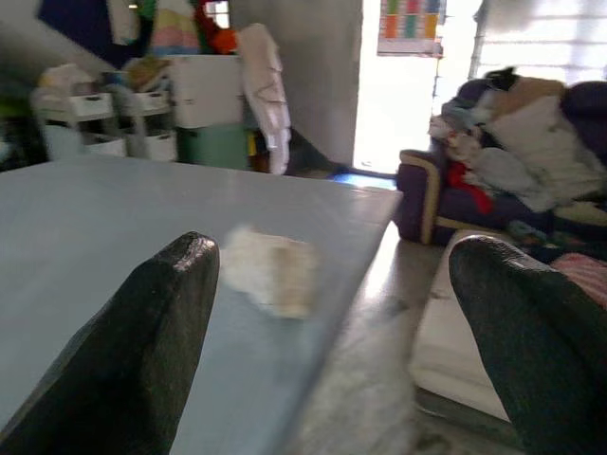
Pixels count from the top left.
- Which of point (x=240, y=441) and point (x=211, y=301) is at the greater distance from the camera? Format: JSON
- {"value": "point (x=240, y=441)"}
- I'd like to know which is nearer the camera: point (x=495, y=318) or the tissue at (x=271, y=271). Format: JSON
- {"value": "point (x=495, y=318)"}
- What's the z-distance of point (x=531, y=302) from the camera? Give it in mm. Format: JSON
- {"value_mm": 69}
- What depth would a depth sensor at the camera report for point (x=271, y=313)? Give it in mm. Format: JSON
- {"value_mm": 335}
